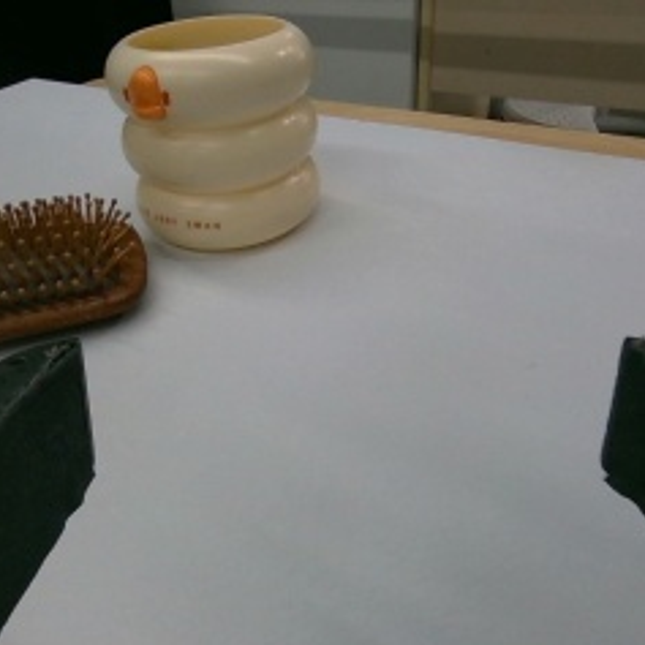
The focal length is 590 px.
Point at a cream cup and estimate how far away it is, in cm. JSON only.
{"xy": [210, 72], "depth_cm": 25.8}
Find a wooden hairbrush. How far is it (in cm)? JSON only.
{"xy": [31, 268], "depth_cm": 26.2}
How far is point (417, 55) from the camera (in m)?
1.41
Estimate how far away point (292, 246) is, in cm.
31.5
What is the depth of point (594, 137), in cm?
45.1
